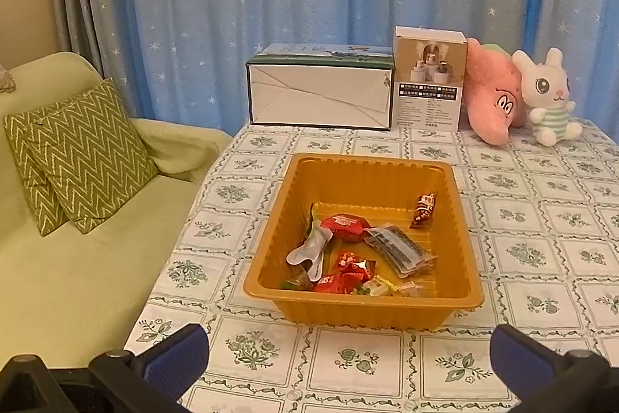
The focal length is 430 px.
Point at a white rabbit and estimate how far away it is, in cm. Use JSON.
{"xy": [545, 84], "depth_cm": 72.3}
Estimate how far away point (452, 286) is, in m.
0.420
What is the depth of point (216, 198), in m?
0.598
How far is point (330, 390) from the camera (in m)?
0.358
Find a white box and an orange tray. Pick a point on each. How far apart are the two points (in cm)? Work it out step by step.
White box: at (298, 84), depth ≈ 76.4 cm
Orange tray: at (372, 188), depth ≈ 58.2 cm
Difference in the image plane ≈ 24.5 cm
Depth difference = 76.4 − 58.2 = 18.2 cm
Distance = √(difference in the image plane² + depth difference²) = √(24.5² + 18.2²) = 30.5 cm
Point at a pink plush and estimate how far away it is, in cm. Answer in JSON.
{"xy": [493, 102], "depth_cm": 76.8}
